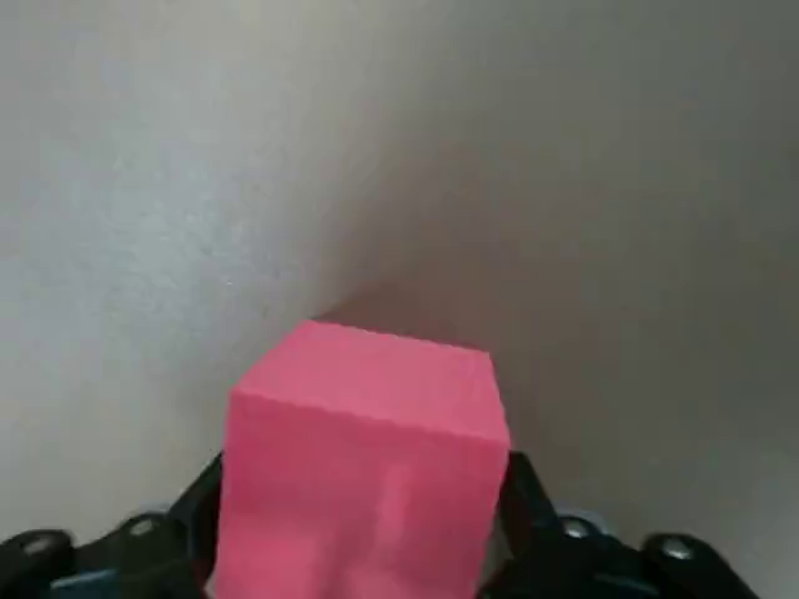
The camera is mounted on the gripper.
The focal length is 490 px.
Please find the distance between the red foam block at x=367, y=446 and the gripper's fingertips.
The red foam block at x=367, y=446 sits 5.1 cm from the gripper's fingertips.

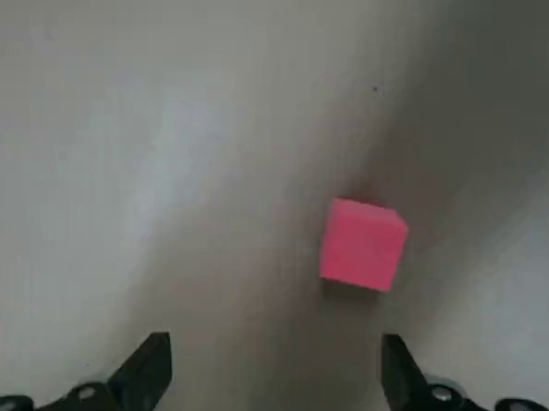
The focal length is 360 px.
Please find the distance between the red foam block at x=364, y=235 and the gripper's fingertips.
The red foam block at x=364, y=235 sits 15.2 cm from the gripper's fingertips.

